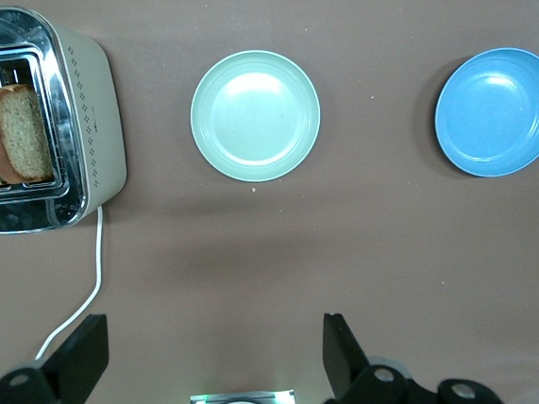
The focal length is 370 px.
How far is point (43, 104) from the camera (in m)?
0.399
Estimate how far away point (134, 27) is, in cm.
55.3
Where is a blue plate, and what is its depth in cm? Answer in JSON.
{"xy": [487, 109], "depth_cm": 57.7}
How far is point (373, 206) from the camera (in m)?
0.614
